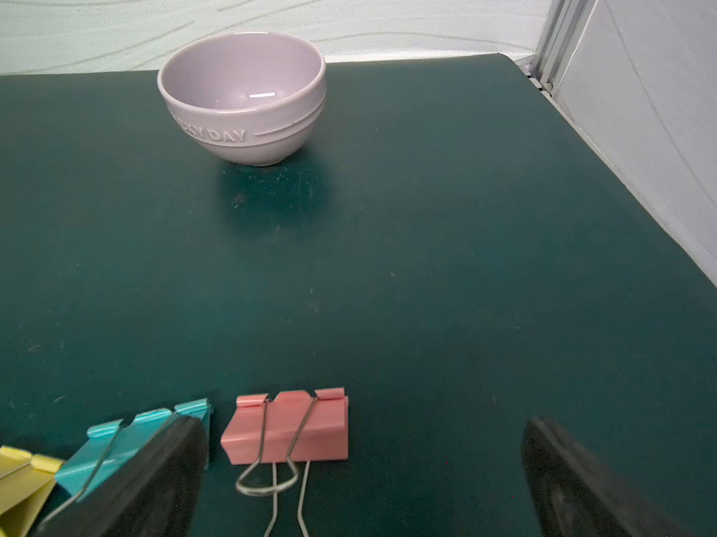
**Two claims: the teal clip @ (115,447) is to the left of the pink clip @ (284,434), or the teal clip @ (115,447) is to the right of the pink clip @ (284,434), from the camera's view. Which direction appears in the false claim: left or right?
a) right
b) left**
a

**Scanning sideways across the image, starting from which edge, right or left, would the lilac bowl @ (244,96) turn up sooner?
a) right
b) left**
b

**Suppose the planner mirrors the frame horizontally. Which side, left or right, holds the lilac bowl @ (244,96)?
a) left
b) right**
b

